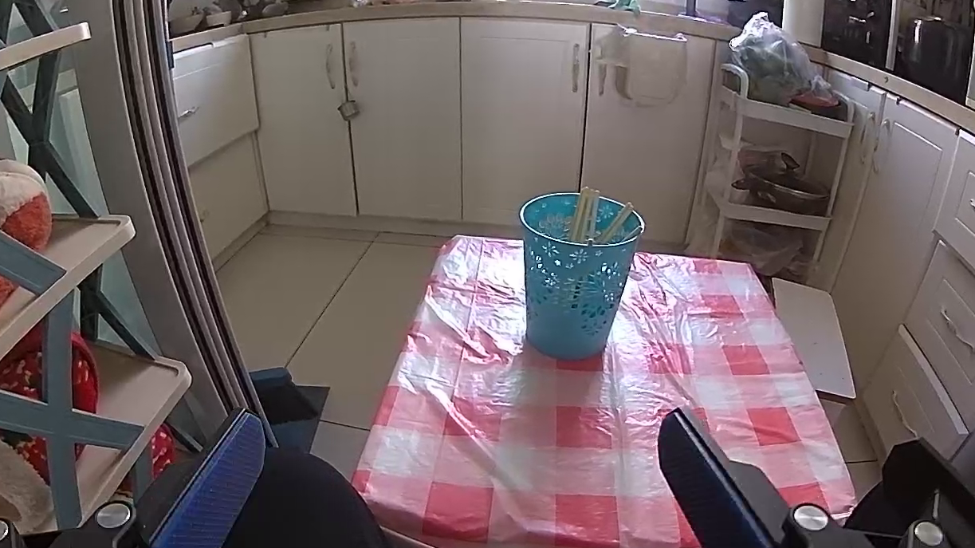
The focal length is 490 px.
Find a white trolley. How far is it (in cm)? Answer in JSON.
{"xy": [770, 214], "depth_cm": 111.2}
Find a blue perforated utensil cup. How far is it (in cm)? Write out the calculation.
Location: (578, 279)
Edges: (524, 263), (622, 293)
Apparent size = sqrt((622 - 524)^2 + (293 - 263)^2) = 102 px
Actual size: about 11.1 cm
Depth = focal length * actual size / apparent size = 490 * 11.1 / 102 = 53.3 cm
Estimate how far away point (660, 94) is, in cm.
116.4
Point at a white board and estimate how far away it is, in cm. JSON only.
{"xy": [813, 339], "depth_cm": 79.0}
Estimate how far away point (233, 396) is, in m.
0.593
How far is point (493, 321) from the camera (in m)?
0.619
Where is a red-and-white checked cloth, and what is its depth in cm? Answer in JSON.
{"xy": [590, 435], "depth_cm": 46.0}
